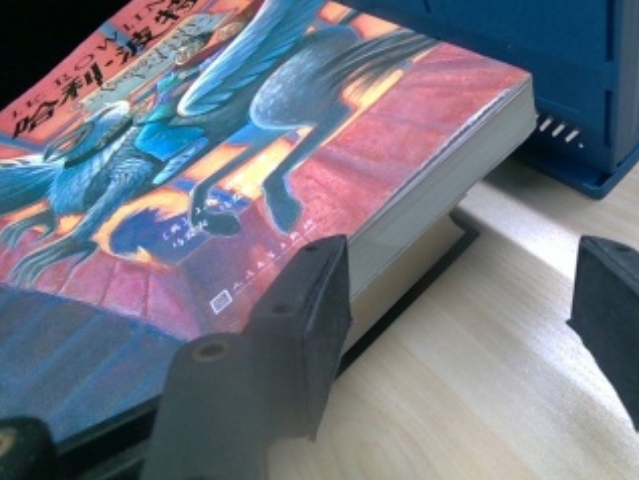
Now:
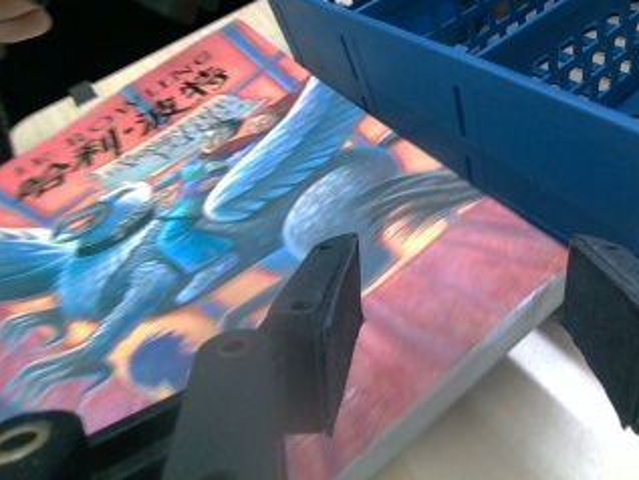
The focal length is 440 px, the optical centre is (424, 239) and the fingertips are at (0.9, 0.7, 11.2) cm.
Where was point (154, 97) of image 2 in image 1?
[131, 30]
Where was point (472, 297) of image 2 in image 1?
[425, 125]
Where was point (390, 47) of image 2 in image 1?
out of view
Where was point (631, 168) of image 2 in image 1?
out of view
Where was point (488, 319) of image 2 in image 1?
[439, 139]
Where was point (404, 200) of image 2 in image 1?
[362, 62]
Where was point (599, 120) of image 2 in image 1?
out of view
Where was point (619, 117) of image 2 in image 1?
out of view
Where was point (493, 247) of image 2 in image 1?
[447, 81]
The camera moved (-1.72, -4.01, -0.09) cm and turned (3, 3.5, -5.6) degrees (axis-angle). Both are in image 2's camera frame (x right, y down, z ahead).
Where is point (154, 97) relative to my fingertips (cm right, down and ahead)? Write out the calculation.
In image 1: (131, 30)
Lens distortion: small
Without the rotation = (131, 30) rotated by (-3, -3.5, 5.6) degrees = (120, 20)
Disparity in y = 20 - 97 = -77 px
Pixels from centre = 20 - 239 = -219 px
Depth = (focal length * move down - pixels from centre * move ahead) / disparity = (440 * (-4.01) - (-219) * (-0.09)) / (-77) = (-1764.4 - 19.71) / (-77) = -1784.11 / (-77) = 23.2 cm
Right of the camera ≈ -14.5 cm
Down from the camera ≈ -7.5 cm
From the fingertips = (right, down, depth) - fingertips = (-14.5, -7.5, 23.2) - (0.9, 0.7, 11.2) = (-15.4, -8.2, 12.0) cm
Is that point where the fingertips would close? no
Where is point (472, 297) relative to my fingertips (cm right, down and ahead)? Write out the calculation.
In image 1: (425, 125)
Lens distortion: small
Without the rotation = (425, 125) rotated by (-3, -3.5, 5.6) degrees = (408, 148)
Disparity in y = 148 - 297 = -149 px
Pixels from centre = 148 - 239 = -91 px
Depth = (focal length * move down - pixels from centre * move ahead) / disparity = (440 * (-4.01) - (-91) * (-0.09)) / (-149) = (-1764.4 - 8.19) / (-149) = -1772.59 / (-149) = 11.9 cm
Right of the camera = (x - centre x) * depth / focal length = (472 - 424) * 11.9 / 440 = 1.3 cm
Down from the camera = (y - centre y) * depth / focal length = (297 - 239) * 11.9 / 440 = 1.6 cm
From the fingertips = (right, down, depth) - fingertips = (1.3, 1.6, 11.9) - (0.9, 0.7, 11.2) = (0.4, 0.9, 0.7) cm
Is that point where the fingertips would close? maybe
